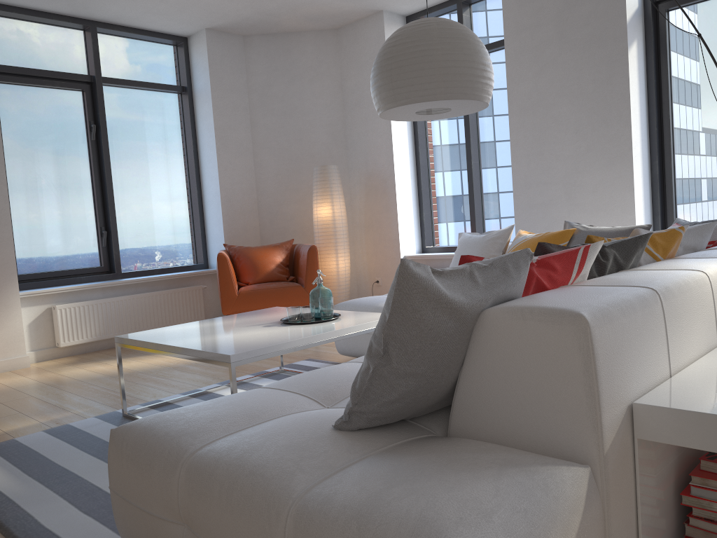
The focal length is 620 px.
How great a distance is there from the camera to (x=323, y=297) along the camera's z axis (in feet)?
11.0

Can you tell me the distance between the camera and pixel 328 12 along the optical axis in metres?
6.00

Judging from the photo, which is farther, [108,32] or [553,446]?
[108,32]

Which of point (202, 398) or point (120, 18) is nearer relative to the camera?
point (202, 398)

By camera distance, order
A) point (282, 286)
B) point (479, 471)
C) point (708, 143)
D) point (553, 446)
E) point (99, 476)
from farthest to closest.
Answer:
1. point (282, 286)
2. point (708, 143)
3. point (99, 476)
4. point (553, 446)
5. point (479, 471)

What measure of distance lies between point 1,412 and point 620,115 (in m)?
4.57

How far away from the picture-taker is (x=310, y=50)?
6506 mm

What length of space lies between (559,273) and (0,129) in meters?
4.70

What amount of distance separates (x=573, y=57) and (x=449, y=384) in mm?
4028

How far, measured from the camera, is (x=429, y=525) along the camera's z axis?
3.40ft

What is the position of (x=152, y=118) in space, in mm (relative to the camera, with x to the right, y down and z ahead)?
(-2075, -1517, 6271)

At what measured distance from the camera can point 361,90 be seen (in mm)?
6340

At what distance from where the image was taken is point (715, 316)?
1840mm

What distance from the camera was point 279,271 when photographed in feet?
18.7

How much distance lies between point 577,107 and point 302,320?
9.49ft

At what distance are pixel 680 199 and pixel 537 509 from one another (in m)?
4.34

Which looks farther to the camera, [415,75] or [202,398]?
[202,398]

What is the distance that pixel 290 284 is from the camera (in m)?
5.48

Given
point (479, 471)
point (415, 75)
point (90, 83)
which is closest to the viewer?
point (479, 471)

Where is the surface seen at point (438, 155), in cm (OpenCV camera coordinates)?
(82, -115, 632)

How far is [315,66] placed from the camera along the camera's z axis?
6518mm

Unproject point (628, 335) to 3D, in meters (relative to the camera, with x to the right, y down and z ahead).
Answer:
(0.60, 0.15, 1.39)

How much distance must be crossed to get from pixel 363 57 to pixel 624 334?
5.43 meters
